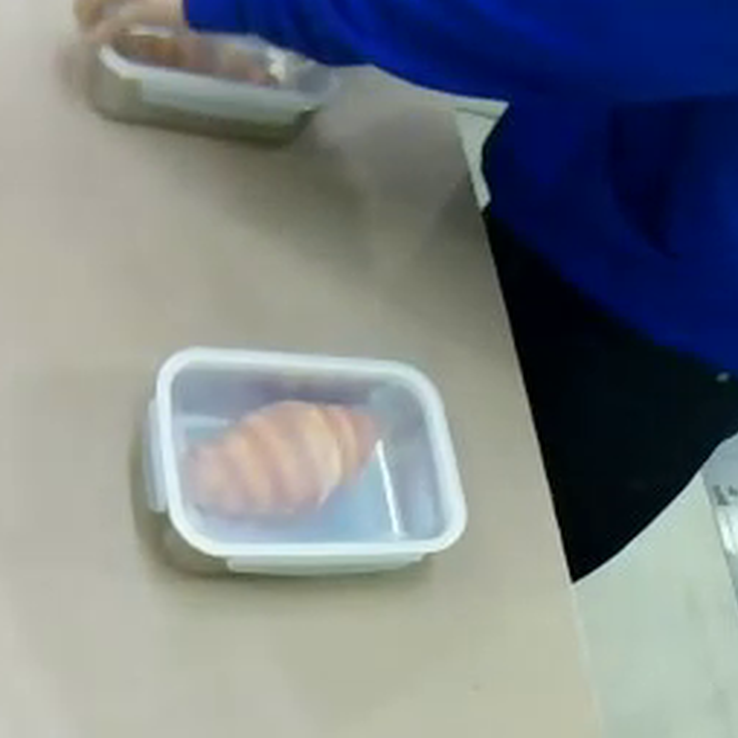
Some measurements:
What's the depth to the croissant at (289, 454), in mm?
From the lens, the croissant at (289, 454) is about 637 mm away.
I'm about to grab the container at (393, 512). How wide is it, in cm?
The container at (393, 512) measures 13.7 cm across.
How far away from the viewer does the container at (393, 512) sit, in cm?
Seen from the camera, the container at (393, 512) lies at a depth of 69.3 cm.
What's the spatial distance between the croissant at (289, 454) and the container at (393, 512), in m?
Measured point to point, the croissant at (289, 454) and the container at (393, 512) are 0.091 m apart.
